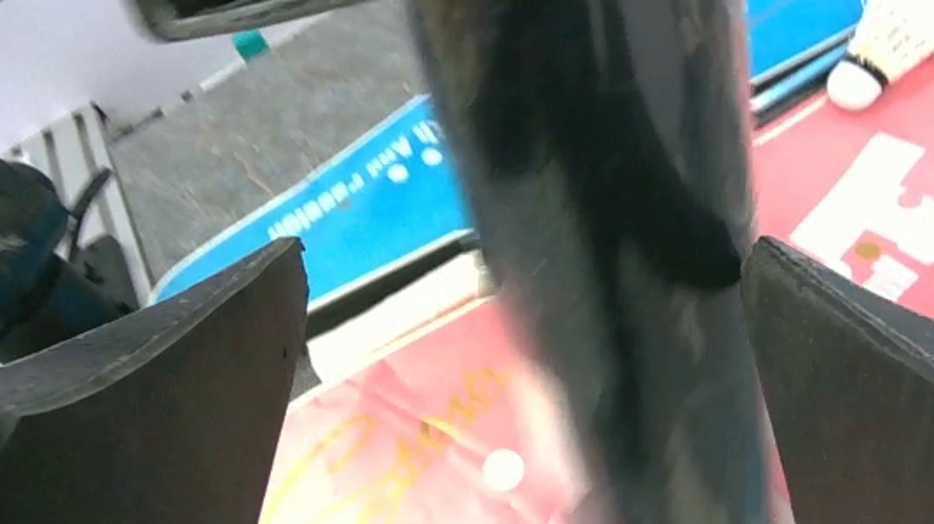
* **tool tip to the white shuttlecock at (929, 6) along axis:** 22 cm
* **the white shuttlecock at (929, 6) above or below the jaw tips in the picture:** above
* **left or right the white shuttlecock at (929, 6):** right
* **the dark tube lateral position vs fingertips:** right by 1 cm
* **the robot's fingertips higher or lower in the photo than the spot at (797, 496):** higher
